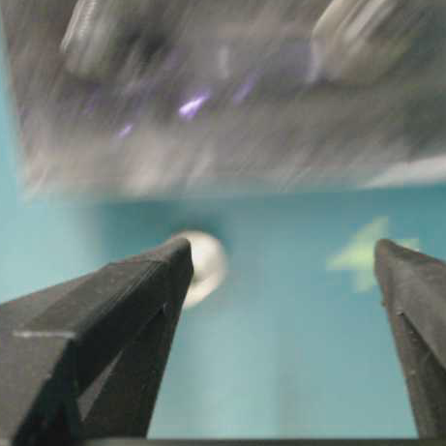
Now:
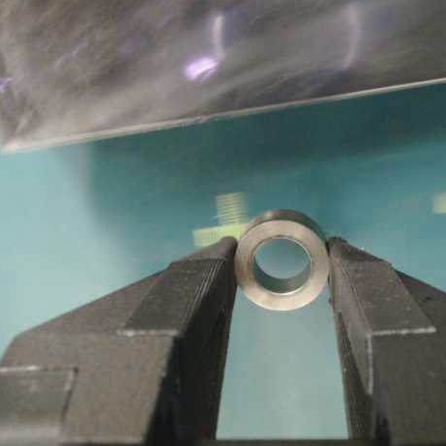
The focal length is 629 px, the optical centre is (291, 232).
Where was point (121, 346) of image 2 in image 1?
on the gripper
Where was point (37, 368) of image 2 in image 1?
moved
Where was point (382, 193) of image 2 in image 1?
[321, 228]
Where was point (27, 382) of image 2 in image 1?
moved
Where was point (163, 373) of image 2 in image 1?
on the gripper
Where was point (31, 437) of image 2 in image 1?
moved
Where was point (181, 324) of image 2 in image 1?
on the gripper
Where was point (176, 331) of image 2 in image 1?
on the gripper
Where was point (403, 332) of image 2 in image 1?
on the gripper
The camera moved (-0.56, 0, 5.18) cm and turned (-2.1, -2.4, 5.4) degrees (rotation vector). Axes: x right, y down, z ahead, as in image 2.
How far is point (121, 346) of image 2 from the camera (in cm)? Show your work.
Match in image 1: it moves with the camera, so can't triangulate
Estimated depth ≈ 8.6 cm
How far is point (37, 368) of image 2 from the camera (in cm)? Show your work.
Match in image 1: it moved, so can't triangulate
Estimated depth ≈ 8.0 cm
